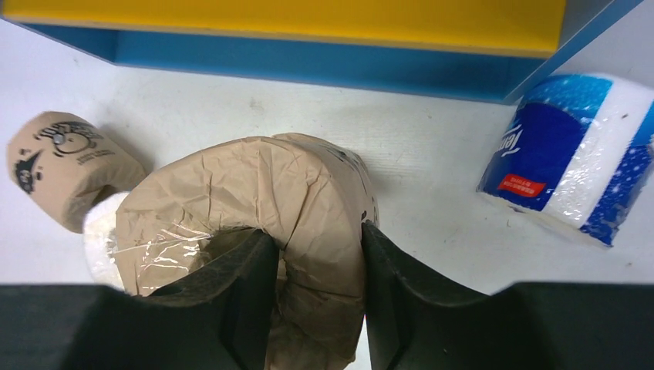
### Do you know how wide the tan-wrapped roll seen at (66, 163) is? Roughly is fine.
It's about 12 cm across.

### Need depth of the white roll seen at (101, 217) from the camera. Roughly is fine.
About 33 cm.

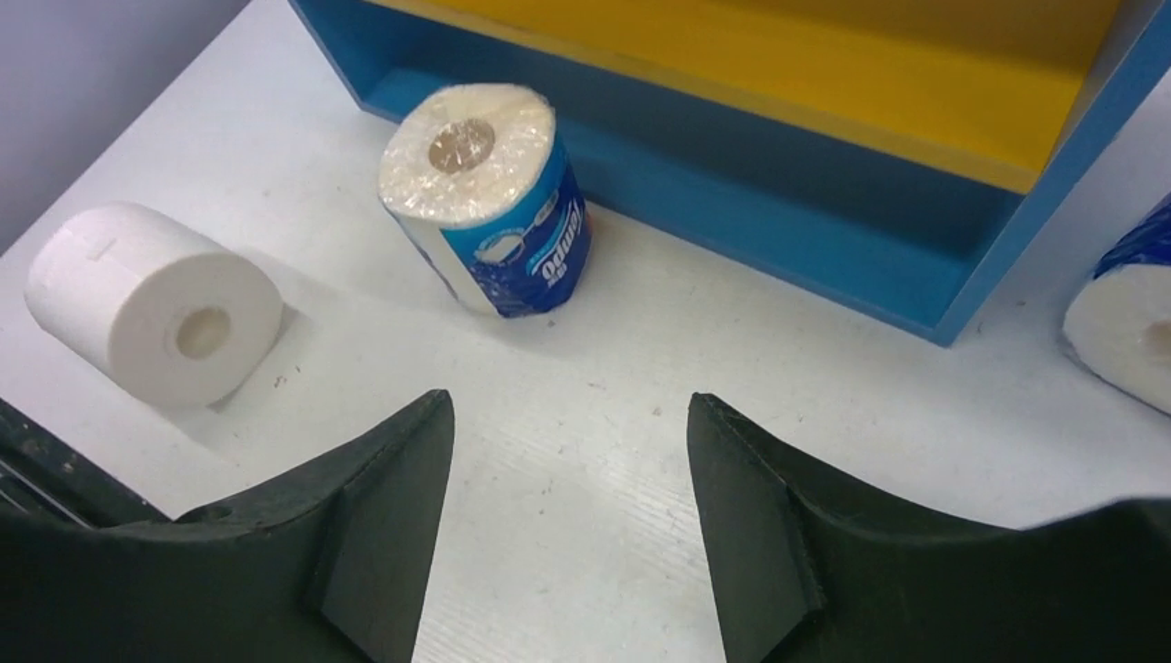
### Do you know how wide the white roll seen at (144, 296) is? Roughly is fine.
It's about 10 cm across.

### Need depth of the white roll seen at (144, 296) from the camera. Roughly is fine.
About 35 cm.

